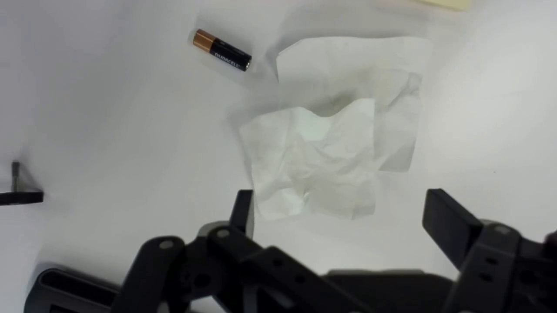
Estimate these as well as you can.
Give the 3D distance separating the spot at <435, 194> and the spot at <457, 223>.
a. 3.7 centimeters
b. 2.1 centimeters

b

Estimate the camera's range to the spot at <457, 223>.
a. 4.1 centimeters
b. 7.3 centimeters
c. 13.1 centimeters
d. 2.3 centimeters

c

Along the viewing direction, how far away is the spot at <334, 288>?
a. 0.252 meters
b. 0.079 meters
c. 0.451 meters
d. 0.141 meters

b

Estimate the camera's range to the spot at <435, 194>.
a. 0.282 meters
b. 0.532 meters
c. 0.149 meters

c

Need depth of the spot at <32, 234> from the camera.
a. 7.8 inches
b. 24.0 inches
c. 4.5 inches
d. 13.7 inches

d

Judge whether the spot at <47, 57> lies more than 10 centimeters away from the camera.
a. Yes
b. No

a

